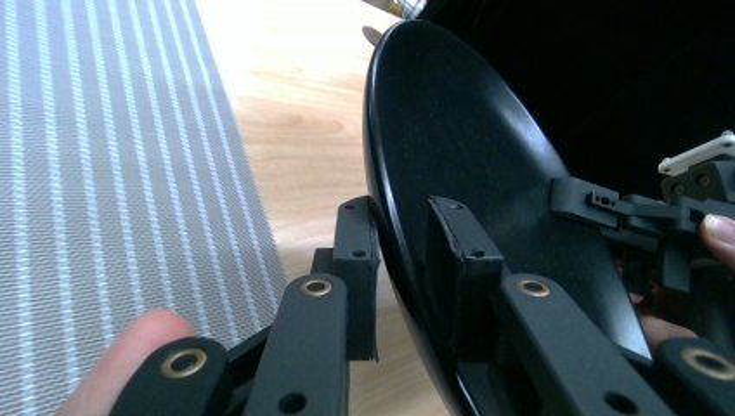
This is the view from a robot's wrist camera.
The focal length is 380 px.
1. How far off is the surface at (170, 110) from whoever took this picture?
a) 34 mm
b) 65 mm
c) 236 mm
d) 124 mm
c) 236 mm
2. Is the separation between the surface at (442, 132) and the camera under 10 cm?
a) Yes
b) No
b) No
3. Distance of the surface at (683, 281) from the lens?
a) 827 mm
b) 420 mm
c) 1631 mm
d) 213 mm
d) 213 mm
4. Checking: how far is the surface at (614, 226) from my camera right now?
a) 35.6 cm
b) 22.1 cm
b) 22.1 cm
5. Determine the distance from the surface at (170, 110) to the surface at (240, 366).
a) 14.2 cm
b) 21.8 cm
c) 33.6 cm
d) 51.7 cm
b) 21.8 cm
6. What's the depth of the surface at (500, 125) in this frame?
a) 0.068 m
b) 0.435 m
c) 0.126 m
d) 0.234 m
d) 0.234 m
